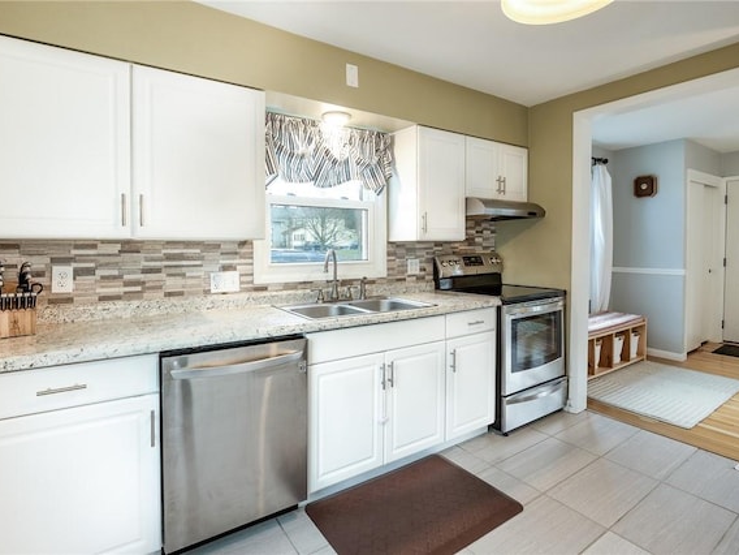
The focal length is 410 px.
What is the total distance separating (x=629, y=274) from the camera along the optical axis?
5.02 meters

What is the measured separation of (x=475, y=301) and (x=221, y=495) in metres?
1.76

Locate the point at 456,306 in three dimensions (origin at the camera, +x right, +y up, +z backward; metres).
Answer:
(0.53, -0.18, -2.50)

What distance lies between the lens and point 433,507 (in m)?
2.07

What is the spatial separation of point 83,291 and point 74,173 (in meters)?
0.58

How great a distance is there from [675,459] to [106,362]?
3.11m

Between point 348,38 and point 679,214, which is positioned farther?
point 679,214

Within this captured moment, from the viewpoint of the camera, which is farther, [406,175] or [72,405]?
[406,175]

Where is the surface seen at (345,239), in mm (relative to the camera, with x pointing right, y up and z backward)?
(-171, 273, -2914)

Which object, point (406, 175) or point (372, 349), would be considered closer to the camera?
point (372, 349)

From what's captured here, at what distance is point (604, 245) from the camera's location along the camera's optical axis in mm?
4512

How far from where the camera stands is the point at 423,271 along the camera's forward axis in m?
3.24

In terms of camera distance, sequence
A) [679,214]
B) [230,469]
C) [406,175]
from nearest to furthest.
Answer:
[230,469]
[406,175]
[679,214]

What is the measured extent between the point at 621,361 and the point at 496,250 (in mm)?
2021

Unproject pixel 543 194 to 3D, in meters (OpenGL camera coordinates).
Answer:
(1.41, 0.67, -3.34)

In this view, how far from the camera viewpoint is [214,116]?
1.99m

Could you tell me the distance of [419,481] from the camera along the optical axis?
231cm

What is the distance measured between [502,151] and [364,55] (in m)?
1.38

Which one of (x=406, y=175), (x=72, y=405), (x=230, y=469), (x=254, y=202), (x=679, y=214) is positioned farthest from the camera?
(x=679, y=214)

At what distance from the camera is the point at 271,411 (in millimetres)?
1836

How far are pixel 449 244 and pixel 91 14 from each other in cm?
261

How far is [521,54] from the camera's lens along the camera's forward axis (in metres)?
2.50

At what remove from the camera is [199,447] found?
5.49ft
